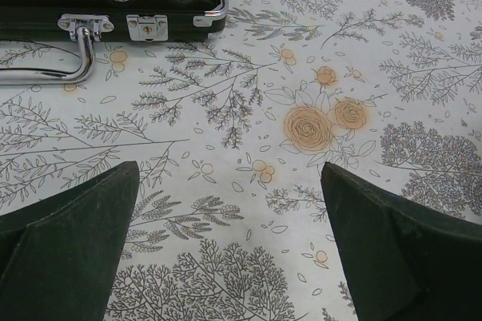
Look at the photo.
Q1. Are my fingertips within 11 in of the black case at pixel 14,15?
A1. Yes

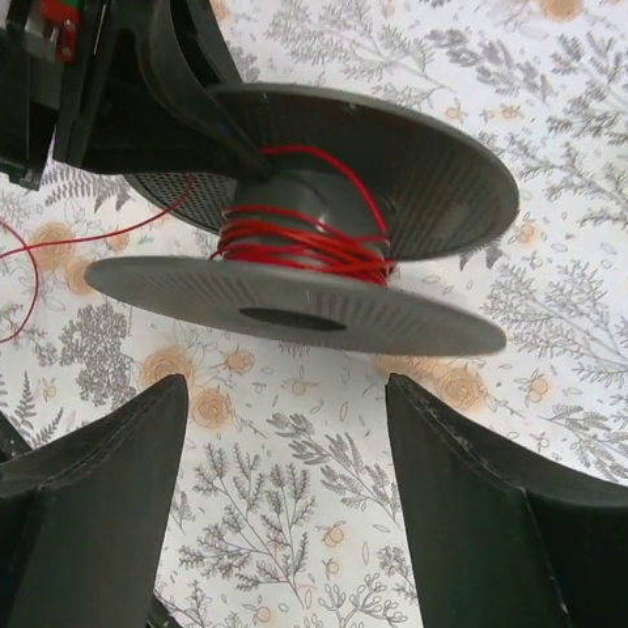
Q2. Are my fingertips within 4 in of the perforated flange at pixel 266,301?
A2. Yes

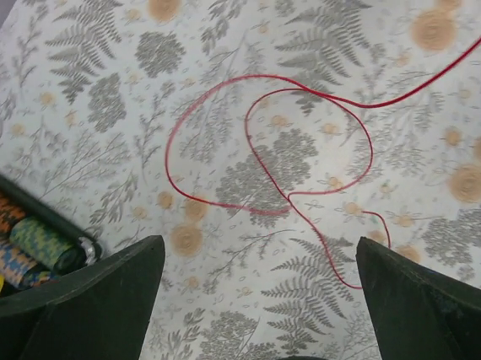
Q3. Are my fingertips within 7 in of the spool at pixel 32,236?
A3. No

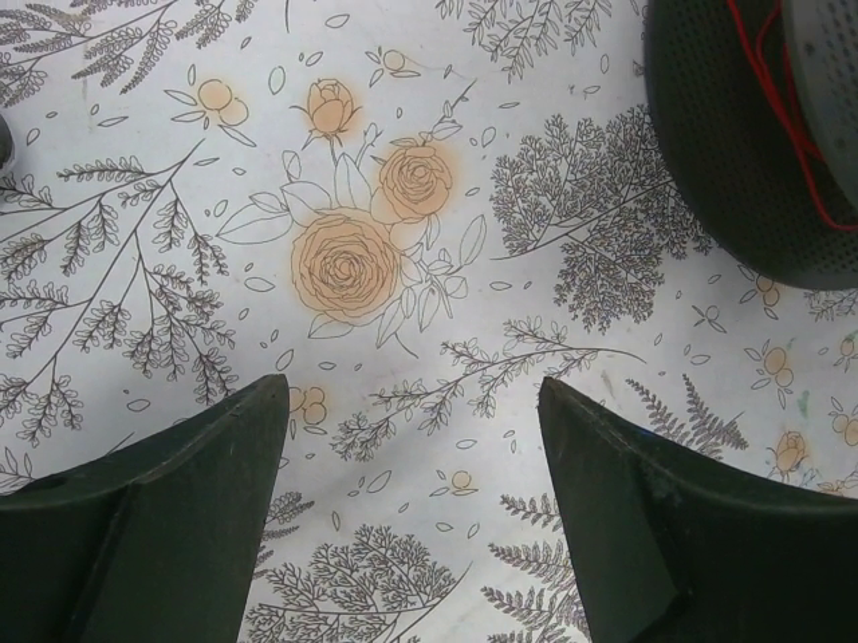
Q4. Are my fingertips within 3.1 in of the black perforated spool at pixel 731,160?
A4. No

